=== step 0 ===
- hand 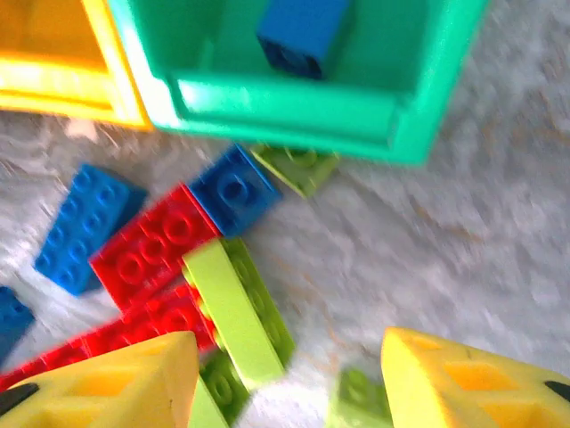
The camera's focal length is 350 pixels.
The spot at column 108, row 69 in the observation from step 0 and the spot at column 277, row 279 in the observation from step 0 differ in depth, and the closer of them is the spot at column 108, row 69 in the observation from step 0.
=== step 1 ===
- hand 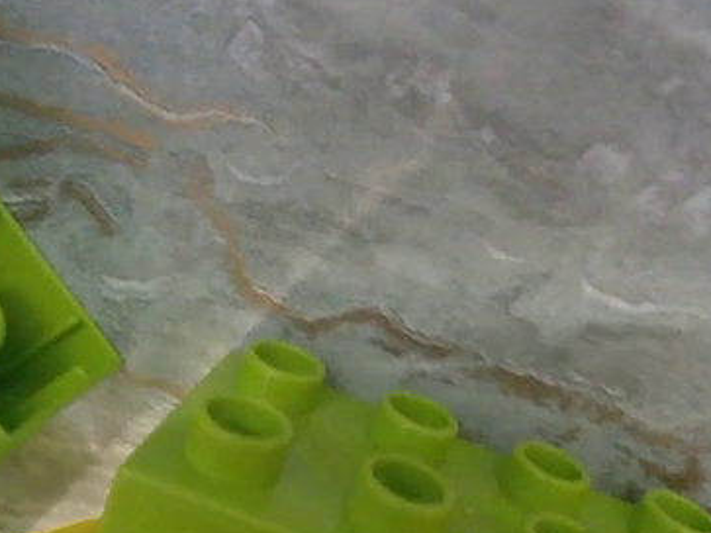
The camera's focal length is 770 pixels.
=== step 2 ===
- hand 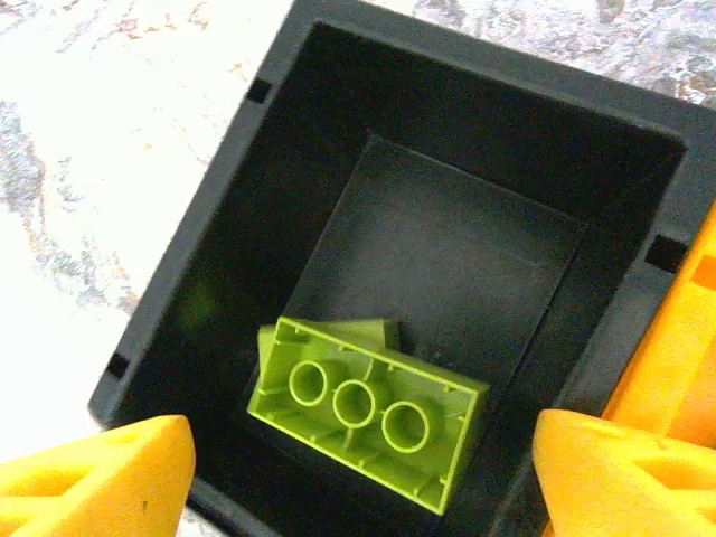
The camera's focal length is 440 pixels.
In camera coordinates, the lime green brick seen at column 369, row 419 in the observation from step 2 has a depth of 5.5 inches.
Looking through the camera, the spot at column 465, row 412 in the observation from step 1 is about 3.7 inches away.
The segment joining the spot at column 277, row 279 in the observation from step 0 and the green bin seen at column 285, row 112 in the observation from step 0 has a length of 3.3 inches.
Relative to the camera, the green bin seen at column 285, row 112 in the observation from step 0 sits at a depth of 5.5 inches.
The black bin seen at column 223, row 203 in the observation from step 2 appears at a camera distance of 5.0 inches.
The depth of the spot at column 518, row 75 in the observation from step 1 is 3.3 inches.
